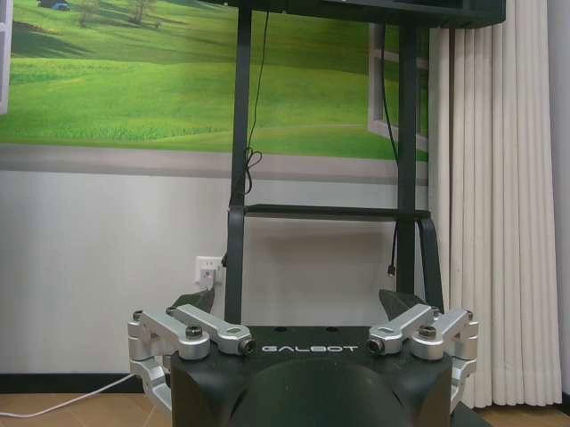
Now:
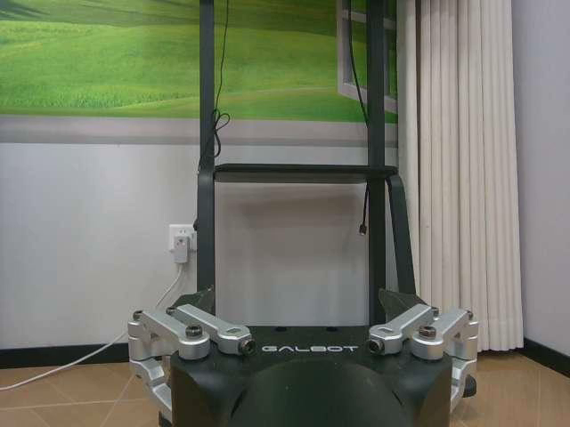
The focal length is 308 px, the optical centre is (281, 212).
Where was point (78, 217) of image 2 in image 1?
[109, 246]
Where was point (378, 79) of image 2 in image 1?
[410, 119]
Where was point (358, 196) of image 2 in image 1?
[387, 235]
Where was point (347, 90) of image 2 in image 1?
[378, 127]
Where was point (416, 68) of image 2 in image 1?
[449, 109]
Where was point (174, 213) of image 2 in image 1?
[202, 247]
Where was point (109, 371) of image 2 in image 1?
[131, 403]
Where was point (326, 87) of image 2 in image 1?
[356, 124]
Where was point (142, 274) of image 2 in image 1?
[167, 305]
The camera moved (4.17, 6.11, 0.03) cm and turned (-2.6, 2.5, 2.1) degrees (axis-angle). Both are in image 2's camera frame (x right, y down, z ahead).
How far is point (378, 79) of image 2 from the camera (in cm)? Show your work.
In image 1: (410, 119)
Lens distortion: small
Corrected for the turn = (410, 119) rotated by (2.6, -2.5, -2.1) degrees = (393, 101)
Disparity in y = 101 - 79 = 22 px
Pixels from centre = 101 - 212 = -111 px
Depth = (focal length * move down - pixels from centre * move ahead) / disparity = (308 * 6.11 - (-111) * 0.03) / 22 = (1881.88 - (-3.33)) / 22 = 1885.21 / 22 = 85.7 cm
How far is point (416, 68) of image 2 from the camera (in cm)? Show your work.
In image 1: (449, 109)
Lens distortion: small
Corrected for the turn = (449, 109) rotated by (2.6, -2.5, -2.1) degrees = (430, 90)
Disparity in y = 90 - 68 = 22 px
Pixels from centre = 90 - 212 = -122 px
Depth = (focal length * move down - pixels from centre * move ahead) / disparity = (308 * 6.11 - (-122) * 0.03) / 22 = (1881.88 - (-3.66)) / 22 = 1885.54 / 22 = 85.7 cm
